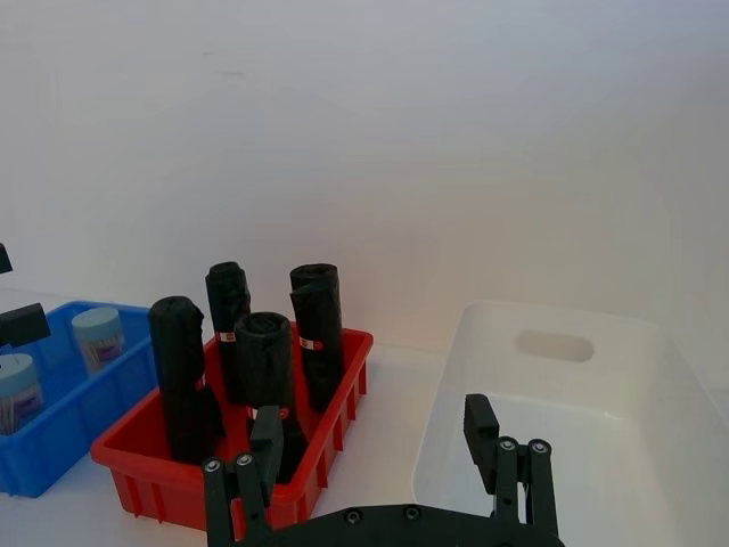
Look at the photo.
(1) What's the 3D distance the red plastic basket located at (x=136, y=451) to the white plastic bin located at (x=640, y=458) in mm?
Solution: 451
